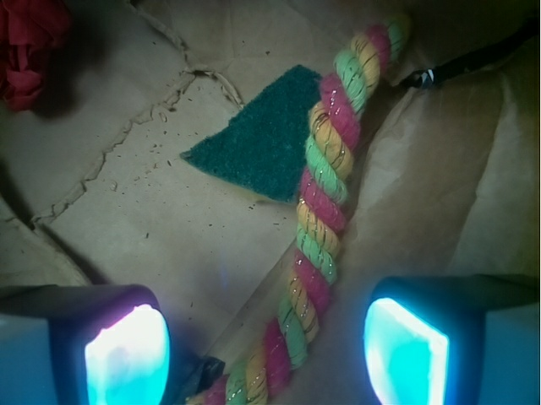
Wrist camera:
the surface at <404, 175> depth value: 11 cm
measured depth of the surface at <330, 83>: 9 cm
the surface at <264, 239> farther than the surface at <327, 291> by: 3 cm
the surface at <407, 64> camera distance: 11 cm
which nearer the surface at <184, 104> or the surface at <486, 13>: The surface at <486, 13>
